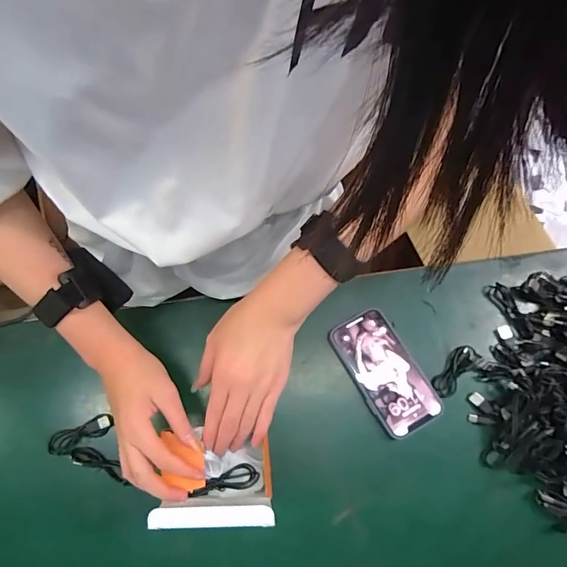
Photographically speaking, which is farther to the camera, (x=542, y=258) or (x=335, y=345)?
(x=542, y=258)

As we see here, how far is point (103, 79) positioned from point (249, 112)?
0.272ft

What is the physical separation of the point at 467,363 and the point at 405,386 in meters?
0.081

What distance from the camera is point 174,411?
35.7 centimetres

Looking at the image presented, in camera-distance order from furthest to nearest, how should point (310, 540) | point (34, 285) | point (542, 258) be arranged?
point (542, 258)
point (310, 540)
point (34, 285)

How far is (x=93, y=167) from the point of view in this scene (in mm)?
266

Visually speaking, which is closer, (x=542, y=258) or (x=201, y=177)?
(x=201, y=177)

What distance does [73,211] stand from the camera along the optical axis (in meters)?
0.311

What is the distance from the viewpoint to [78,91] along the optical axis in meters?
0.220

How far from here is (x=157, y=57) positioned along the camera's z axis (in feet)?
0.721

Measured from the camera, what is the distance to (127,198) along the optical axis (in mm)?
293

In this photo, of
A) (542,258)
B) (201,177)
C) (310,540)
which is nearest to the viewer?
(201,177)

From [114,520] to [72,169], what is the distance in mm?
439

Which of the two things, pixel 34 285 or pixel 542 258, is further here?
pixel 542 258

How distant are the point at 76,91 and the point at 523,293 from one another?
54.6cm

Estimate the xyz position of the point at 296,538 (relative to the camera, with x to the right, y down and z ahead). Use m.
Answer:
(0.014, 0.305, 0.477)

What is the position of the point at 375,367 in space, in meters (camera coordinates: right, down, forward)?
(0.108, 0.102, 0.505)

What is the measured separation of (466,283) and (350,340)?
0.177 metres

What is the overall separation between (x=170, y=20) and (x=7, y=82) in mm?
86

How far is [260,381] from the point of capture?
0.351m

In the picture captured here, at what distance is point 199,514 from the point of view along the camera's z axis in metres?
0.298

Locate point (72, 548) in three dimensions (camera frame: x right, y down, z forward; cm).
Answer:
(-25.9, 32.6, 46.1)

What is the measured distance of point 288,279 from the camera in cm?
34.3
